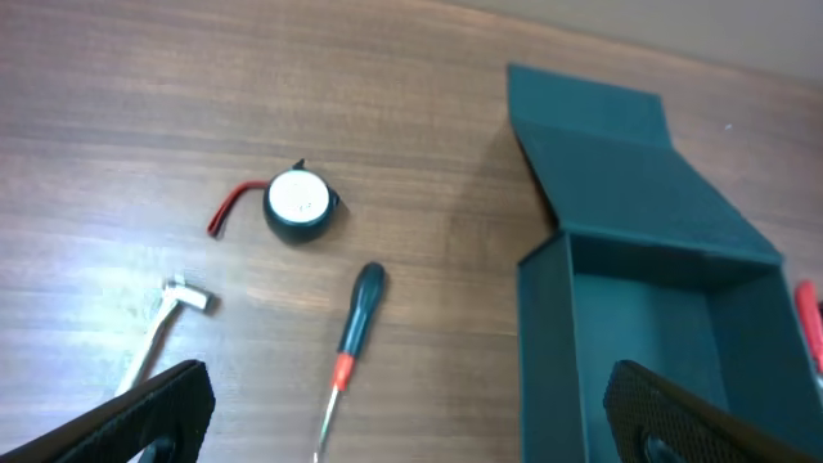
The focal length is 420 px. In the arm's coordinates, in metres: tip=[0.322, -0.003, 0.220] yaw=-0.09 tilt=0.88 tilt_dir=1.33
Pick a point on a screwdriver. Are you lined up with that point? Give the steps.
Screwdriver: pixel (369, 283)
Where the gripper would land if it went straight down: (351, 402)
Error right in the image ≈ 0.007 m
Error up in the image ≈ 0.086 m
Image right, in the arm's axes = (cos(yaw), sin(yaw)) = (cos(-0.09), sin(-0.09)) = (0.996, -0.090)
Image up, in the arm's axes = (-sin(yaw), cos(yaw)) = (0.090, 0.996)
Move = error right · image right + error up · image up = 0.007 · (0.996, -0.090) + 0.086 · (0.090, 0.996) = (0.015, 0.085) m
Target = tip + move = (0.322, -0.003) + (0.015, 0.085) = (0.337, 0.082) m
Distance to move = √(0.015² + 0.085²) = 0.086 m
Lined up (within 0.02 m)? 0.086 ≥ 0.02, so no
